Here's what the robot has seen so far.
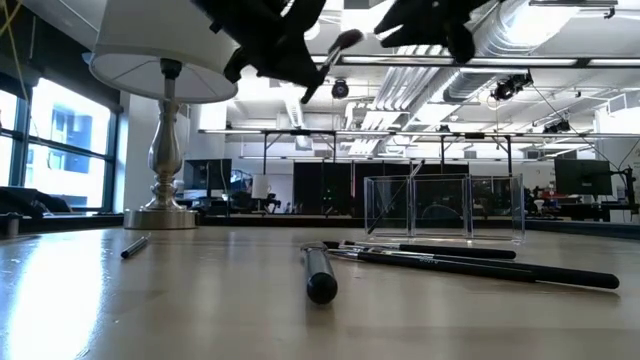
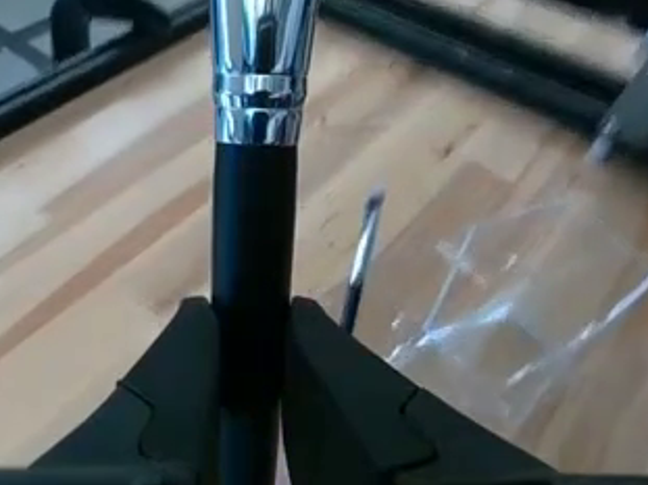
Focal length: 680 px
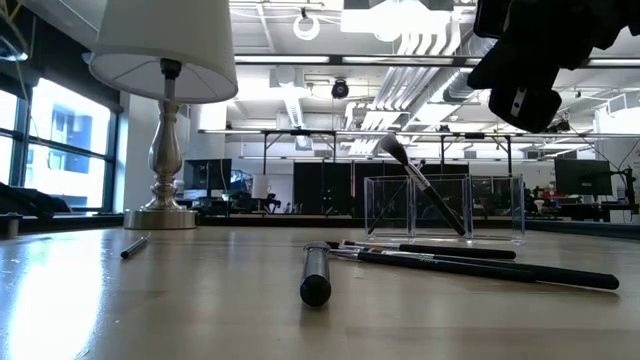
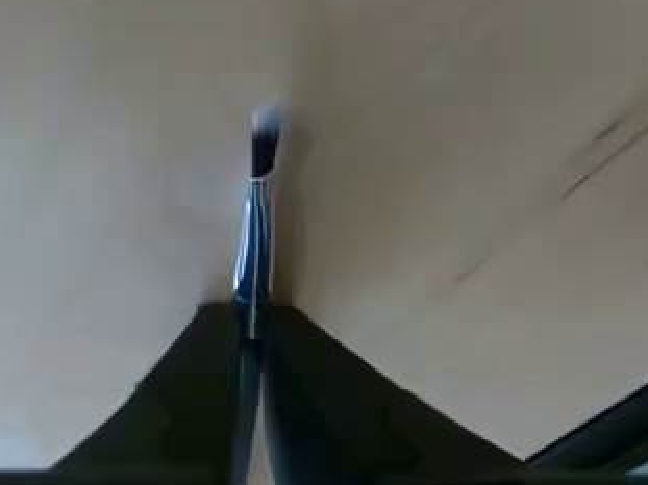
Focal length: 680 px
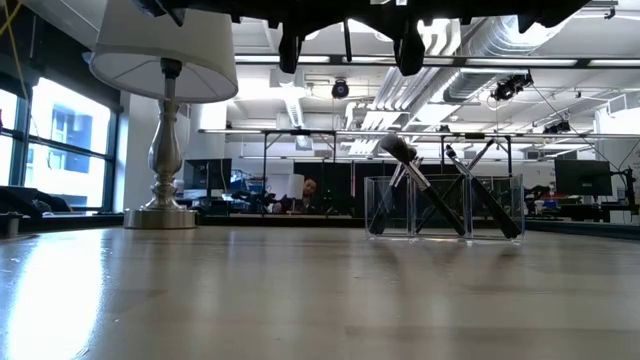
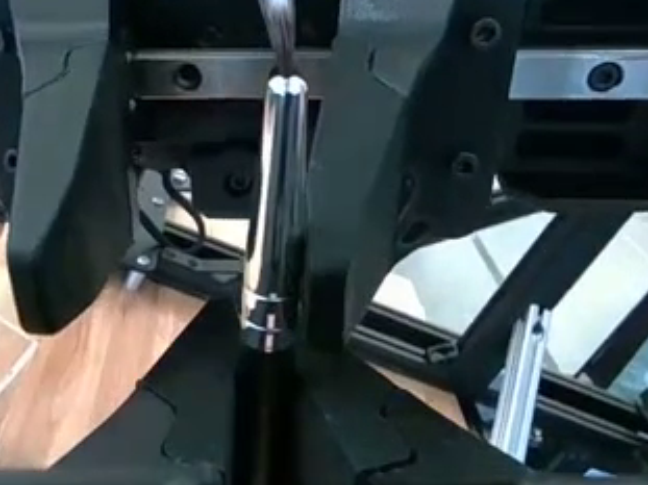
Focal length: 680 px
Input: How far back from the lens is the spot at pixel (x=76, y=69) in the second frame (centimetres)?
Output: The camera is 47.4 cm from the spot at pixel (x=76, y=69) in the second frame.
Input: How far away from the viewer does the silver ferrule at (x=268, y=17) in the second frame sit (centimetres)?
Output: 8.9 cm, roughly.
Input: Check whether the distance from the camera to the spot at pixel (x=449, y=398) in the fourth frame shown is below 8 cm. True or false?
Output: false
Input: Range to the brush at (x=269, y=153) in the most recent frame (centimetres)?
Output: 8.7 cm.
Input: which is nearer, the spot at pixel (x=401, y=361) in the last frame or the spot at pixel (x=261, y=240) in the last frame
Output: The spot at pixel (x=261, y=240) in the last frame, I think.
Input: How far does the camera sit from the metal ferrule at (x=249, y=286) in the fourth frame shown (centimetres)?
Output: 8.8 cm.
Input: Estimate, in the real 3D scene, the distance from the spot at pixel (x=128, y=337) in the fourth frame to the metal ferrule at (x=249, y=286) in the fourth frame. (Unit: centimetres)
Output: Looks like 1.9 cm.
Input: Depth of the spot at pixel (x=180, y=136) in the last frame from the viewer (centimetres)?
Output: It's roughly 14.6 cm from the lens.
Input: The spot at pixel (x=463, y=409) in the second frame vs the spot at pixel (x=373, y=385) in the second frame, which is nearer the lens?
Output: the spot at pixel (x=373, y=385) in the second frame
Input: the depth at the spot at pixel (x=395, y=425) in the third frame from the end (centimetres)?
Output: 6.9 cm, roughly.
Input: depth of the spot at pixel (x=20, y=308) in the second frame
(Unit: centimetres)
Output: Its depth is about 34.0 cm.
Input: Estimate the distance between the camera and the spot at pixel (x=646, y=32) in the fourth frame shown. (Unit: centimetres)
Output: I'd say 7.0 cm.
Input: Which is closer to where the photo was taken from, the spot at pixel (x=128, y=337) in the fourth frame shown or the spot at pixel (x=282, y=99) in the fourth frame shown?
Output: The spot at pixel (x=282, y=99) in the fourth frame shown is in front.
